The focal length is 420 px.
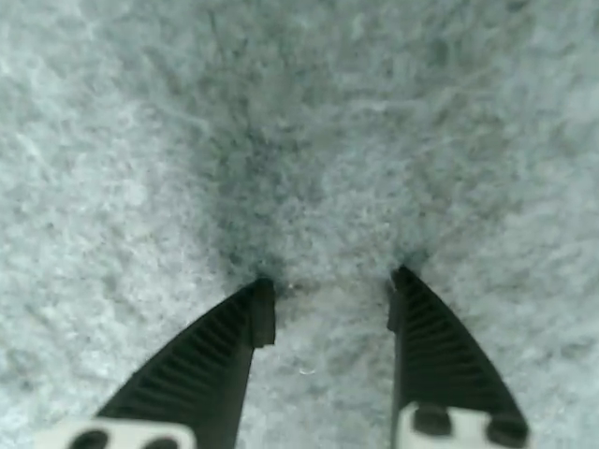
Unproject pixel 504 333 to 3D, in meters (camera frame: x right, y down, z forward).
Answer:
(0.078, 0.040, 0.160)

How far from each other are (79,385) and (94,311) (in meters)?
0.041

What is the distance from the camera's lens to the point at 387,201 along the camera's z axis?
13.1 cm

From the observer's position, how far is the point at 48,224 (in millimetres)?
134

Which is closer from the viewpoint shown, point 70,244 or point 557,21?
point 557,21

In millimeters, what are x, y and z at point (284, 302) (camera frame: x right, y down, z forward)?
(-5, 27, 150)

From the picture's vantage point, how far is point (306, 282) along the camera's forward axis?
148 mm

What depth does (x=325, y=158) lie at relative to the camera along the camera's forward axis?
4.88 inches

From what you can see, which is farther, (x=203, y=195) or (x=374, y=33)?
(x=203, y=195)

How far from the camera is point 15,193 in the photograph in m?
0.129

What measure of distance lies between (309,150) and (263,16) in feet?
0.120

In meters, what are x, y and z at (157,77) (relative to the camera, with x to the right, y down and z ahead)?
(-0.037, -0.039, 0.112)

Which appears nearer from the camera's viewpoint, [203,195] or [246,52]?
[246,52]

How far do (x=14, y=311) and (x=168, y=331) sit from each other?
0.054m

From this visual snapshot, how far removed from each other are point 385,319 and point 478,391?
0.234 feet

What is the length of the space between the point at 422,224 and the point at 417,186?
0.014 m

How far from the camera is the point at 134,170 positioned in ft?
0.412

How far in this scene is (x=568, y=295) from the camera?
0.150 metres

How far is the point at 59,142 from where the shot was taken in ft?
0.397

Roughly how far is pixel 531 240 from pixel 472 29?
0.071 meters

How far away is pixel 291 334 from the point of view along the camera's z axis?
0.157 m
